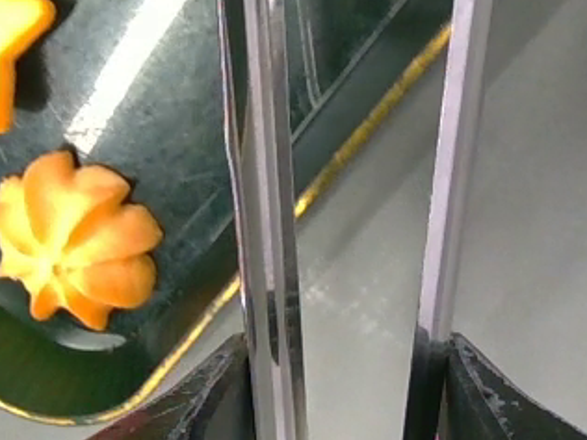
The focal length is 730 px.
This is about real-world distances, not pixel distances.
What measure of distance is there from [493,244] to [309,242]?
46 millimetres

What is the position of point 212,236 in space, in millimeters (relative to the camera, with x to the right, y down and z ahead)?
(-20, 4, 184)

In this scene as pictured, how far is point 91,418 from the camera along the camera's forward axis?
0.185 metres

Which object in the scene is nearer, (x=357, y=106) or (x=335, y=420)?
(x=357, y=106)

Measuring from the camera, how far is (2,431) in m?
0.226

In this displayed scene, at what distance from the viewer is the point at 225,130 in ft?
0.565

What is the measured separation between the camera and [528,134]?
16.5cm

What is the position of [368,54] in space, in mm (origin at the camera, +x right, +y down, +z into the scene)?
(17, -36, 160)

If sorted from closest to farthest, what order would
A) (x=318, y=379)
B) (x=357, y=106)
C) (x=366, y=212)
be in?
(x=357, y=106) < (x=366, y=212) < (x=318, y=379)

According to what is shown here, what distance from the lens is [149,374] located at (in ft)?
0.590

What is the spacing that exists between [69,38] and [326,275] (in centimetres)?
8.2

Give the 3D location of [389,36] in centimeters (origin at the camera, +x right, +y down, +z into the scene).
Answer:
(2.1, -3.9, 15.6)

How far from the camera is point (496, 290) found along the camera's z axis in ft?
0.593

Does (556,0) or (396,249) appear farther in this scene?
(396,249)

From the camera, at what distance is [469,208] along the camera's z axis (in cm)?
17.4

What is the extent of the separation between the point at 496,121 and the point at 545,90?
0.013m

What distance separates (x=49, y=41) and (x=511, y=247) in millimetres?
119

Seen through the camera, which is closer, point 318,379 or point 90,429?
point 318,379

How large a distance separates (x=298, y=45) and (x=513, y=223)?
0.066 meters

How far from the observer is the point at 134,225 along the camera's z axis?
0.180m

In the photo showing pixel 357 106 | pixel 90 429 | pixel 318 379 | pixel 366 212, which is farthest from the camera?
pixel 90 429

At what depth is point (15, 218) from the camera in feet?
0.582

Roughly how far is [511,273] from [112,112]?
0.342 ft
